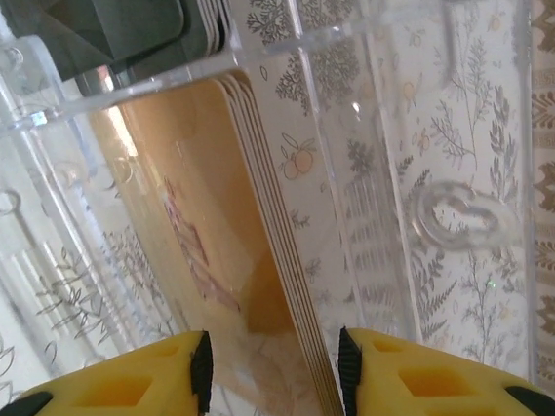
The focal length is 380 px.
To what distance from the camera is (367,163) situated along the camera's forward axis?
19.3 cm

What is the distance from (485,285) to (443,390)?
255mm

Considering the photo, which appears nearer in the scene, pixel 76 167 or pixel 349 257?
pixel 76 167

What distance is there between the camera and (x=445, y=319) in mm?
264

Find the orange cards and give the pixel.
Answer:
(201, 212)

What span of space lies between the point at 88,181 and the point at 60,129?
0.017 metres

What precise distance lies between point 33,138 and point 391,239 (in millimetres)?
176

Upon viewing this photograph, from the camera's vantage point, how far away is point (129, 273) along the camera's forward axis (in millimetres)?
130

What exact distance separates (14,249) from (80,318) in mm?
30

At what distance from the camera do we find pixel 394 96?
7.80 inches

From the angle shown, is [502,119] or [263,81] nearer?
[263,81]

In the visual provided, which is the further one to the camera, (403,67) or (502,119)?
(502,119)

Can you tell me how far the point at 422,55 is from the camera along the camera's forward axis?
20.7cm

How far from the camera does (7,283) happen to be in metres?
0.110

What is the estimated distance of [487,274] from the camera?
29.1 centimetres

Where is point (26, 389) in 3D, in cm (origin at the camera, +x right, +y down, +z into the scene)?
(-7.9, 5.7, 11.8)

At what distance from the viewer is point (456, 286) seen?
26.6 centimetres

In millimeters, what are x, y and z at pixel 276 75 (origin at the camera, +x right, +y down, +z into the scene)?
(0, -54, 154)
